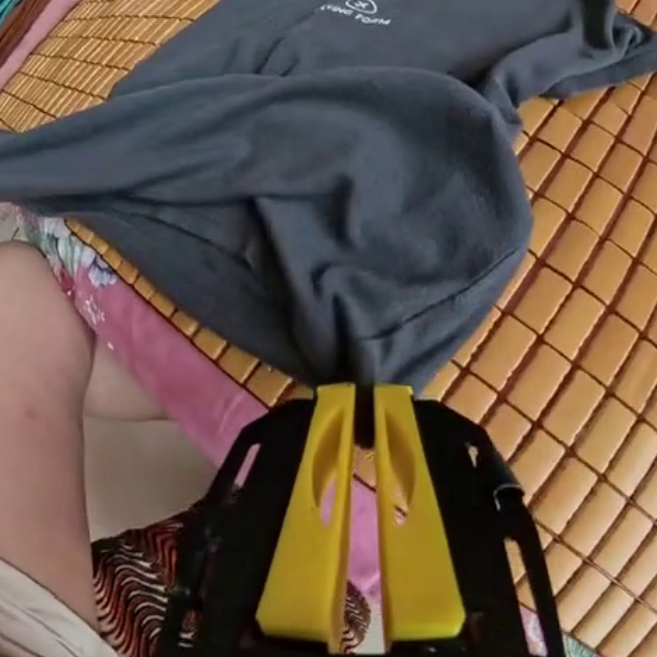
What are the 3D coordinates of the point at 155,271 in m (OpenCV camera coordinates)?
(-0.118, -0.041, 0.256)

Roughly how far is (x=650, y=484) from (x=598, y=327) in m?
0.097

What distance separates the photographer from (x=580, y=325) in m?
0.196

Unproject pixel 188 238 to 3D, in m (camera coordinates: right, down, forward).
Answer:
(-0.093, -0.061, 0.251)

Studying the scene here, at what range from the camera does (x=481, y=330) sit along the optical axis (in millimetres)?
211

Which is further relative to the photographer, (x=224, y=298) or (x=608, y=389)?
(x=224, y=298)

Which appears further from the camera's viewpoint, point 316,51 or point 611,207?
point 316,51

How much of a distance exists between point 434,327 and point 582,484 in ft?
0.397

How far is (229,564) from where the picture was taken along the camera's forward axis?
0.206 feet

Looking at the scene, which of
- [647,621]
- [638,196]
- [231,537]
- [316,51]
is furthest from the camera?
[316,51]

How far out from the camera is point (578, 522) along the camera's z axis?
0.169 m

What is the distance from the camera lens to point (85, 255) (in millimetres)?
300

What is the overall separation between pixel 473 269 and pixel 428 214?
0.042m

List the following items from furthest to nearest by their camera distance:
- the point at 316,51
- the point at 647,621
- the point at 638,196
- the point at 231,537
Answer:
the point at 316,51, the point at 638,196, the point at 647,621, the point at 231,537

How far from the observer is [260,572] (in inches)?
2.42

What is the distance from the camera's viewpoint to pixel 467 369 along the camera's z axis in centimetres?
20.8

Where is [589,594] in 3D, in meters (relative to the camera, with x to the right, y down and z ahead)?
(0.147, 0.145, 0.155)

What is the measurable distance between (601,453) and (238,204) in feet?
0.857

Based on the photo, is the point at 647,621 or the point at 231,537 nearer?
the point at 231,537

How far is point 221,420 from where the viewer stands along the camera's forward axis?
236 mm

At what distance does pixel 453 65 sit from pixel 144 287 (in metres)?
0.273

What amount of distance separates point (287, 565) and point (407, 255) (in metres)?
0.173

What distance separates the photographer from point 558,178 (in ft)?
0.729
